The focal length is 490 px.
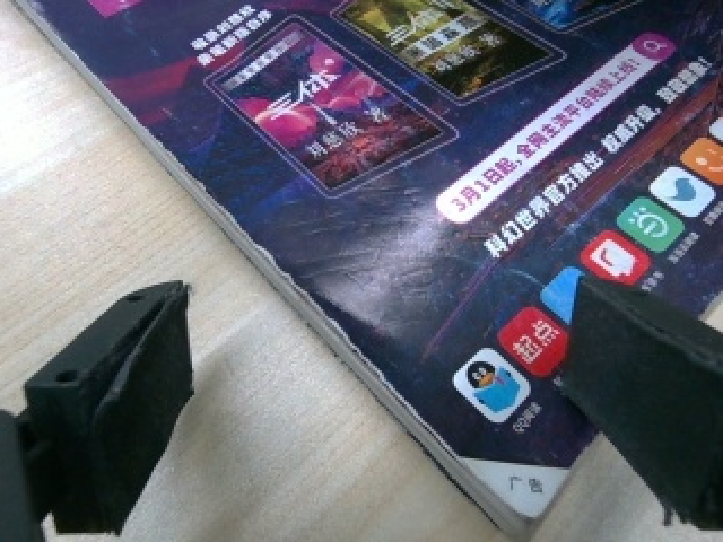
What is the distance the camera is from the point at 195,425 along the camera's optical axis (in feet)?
0.333

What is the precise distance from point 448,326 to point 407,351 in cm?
1.0

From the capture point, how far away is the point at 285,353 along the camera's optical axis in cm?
11.0

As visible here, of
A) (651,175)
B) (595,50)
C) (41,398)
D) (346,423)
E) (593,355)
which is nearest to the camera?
(41,398)

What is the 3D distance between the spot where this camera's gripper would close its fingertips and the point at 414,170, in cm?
3.5

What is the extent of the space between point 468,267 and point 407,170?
3.0 cm

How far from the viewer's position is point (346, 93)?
0.136 metres

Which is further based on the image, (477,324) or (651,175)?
(651,175)

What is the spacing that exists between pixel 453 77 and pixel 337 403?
9.6 centimetres

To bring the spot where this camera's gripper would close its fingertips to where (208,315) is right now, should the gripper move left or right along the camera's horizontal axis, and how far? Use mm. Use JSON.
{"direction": "left", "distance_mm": 40}

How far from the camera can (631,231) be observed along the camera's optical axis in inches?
4.58

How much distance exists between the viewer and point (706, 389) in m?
0.062

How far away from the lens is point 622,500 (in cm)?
9.9

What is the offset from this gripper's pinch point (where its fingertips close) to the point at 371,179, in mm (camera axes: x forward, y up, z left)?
(8, 30, 2)

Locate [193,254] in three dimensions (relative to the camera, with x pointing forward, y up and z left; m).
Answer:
(0.120, 0.004, 0.042)

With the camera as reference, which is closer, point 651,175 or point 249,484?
point 249,484

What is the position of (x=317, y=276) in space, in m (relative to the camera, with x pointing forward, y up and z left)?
(0.108, -0.001, 0.010)

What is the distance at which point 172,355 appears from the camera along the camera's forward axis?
8.3 cm

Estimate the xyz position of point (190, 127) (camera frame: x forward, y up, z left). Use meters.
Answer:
(0.127, 0.038, 0.045)

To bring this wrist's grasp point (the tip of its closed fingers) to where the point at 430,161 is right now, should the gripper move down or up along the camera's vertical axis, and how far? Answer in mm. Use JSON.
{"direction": "up", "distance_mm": 35}

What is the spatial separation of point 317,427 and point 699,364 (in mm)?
68

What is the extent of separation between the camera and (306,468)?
3.89 inches

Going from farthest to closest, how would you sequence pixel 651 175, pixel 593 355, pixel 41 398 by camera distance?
1. pixel 651 175
2. pixel 593 355
3. pixel 41 398

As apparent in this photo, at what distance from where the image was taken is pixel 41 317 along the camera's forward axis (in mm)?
111

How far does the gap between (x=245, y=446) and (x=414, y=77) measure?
0.107m

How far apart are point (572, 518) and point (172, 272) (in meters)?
0.102

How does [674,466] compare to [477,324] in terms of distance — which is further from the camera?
[477,324]
